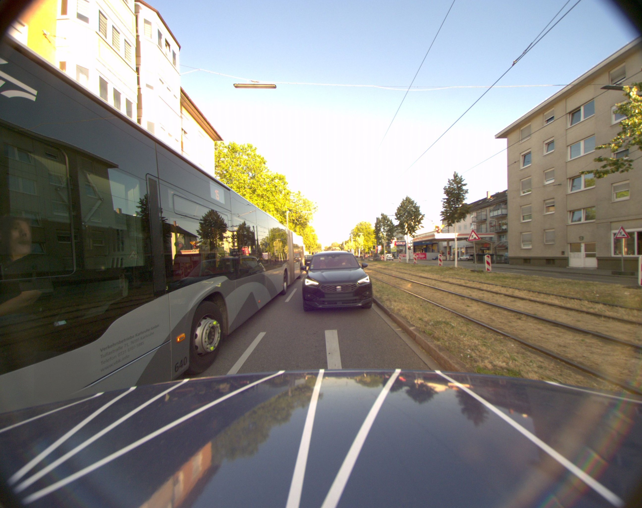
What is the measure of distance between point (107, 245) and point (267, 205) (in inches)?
1169

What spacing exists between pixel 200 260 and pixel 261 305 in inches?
76.9

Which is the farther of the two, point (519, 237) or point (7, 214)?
point (519, 237)

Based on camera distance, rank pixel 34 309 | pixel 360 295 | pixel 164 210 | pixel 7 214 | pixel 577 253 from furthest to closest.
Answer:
pixel 577 253 > pixel 360 295 > pixel 164 210 > pixel 34 309 > pixel 7 214

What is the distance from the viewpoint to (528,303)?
266 inches

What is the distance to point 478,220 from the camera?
50.0 metres

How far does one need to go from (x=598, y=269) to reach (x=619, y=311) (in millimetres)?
17071

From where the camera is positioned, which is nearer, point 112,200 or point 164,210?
point 112,200

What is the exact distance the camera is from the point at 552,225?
20.0 m

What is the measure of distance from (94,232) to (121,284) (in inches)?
18.5

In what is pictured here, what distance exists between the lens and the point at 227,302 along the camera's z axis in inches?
149

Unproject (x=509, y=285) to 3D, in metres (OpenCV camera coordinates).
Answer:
(8.50, 1.33, 10.23)

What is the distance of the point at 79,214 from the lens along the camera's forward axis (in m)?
1.59

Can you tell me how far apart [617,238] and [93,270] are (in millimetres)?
23002

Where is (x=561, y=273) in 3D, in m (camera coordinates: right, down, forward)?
(17.51, 1.24, 16.47)

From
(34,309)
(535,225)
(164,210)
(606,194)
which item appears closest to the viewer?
(34,309)

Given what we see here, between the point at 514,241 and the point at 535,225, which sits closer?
the point at 535,225

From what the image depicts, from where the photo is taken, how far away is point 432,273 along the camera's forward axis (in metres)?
16.8

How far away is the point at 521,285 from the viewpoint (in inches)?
400

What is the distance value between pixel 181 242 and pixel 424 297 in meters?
8.12

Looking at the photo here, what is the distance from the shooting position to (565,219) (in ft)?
62.3

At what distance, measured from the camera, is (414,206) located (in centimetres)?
2663

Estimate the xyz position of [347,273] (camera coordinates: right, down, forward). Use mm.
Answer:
(703, 482, 6300)
